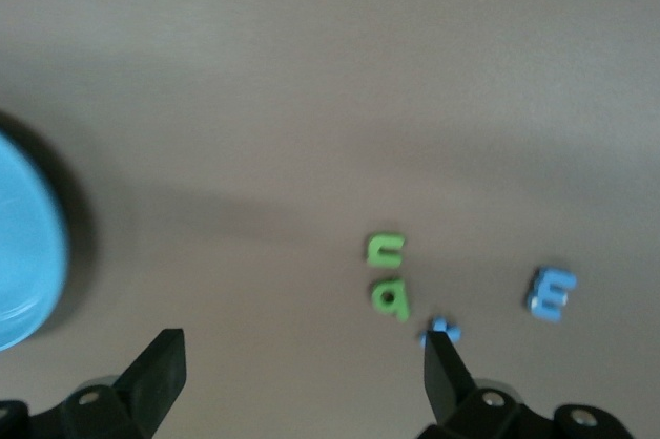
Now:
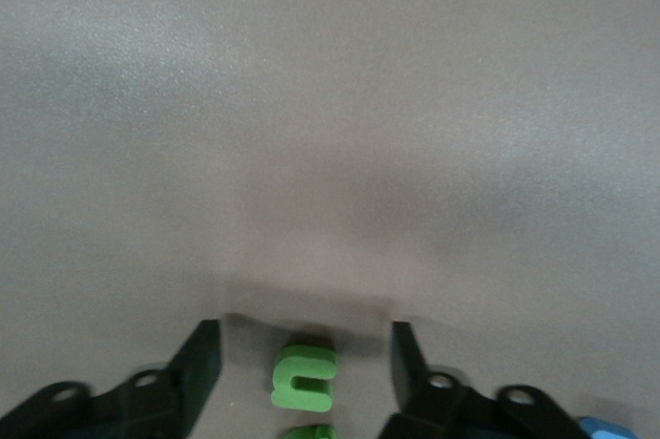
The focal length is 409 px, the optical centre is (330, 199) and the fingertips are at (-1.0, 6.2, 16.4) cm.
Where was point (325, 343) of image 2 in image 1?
[395, 231]
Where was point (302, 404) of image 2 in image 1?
[384, 265]
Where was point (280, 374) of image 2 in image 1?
[372, 247]
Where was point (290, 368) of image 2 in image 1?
[377, 243]
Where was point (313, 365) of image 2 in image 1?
[390, 241]
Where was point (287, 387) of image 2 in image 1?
[375, 254]
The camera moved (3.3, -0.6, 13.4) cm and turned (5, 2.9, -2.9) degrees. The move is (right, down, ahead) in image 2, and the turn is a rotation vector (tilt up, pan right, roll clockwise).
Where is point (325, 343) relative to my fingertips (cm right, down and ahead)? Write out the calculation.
In image 1: (395, 231)
Lens distortion: small
With the camera's turn undone = (395, 231) rotated by (-5, -2.9, 2.9) degrees = (372, 270)
Parallax in y = 270 - 343 = -73 px
Pixels from centre = 270 - 199 = 71 px
Depth = (focal length * move down - pixels from centre * move ahead) / parallax = (409 * (-0.6) - 71 * 13.4) / (-73) = (-245.4 - 951.4) / (-73) = -1196.8 / (-73) = 16.4 cm
Right of the camera = (x - centre x) * depth / focal length = (325 - 330) * 16.4 / 409 = -0.2 cm
Down from the camera = (y - centre y) * depth / focal length = (343 - 199) * 16.4 / 409 = 5.8 cm
From the fingertips = (right, down, depth) - fingertips = (-0.2, 5.8, 16.4) - (-1.0, 6.2, 16.4) = (0.8, -0.4, 0.0) cm
Between the fingers? yes
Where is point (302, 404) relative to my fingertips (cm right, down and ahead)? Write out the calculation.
In image 1: (384, 265)
Lens distortion: small
With the camera's turn undone = (384, 265) rotated by (-5, -2.9, 2.9) degrees = (359, 304)
Parallax in y = 304 - 404 = -100 px
Pixels from centre = 304 - 199 = 105 px
Depth = (focal length * move down - pixels from centre * move ahead) / parallax = (409 * (-0.6) - 105 * 13.4) / (-100) = (-245.4 - 1407) / (-100) = -1652.4 / (-100) = 16.5 cm
Right of the camera = (x - centre x) * depth / focal length = (302 - 330) * 16.5 / 409 = -1.1 cm
Down from the camera = (y - centre y) * depth / focal length = (404 - 199) * 16.5 / 409 = 8.3 cm
From the fingertips = (right, down, depth) - fingertips = (-1.1, 8.3, 16.5) - (-1.0, 6.2, 16.4) = (-0.1, 2.1, 0.1) cm
Between the fingers? no
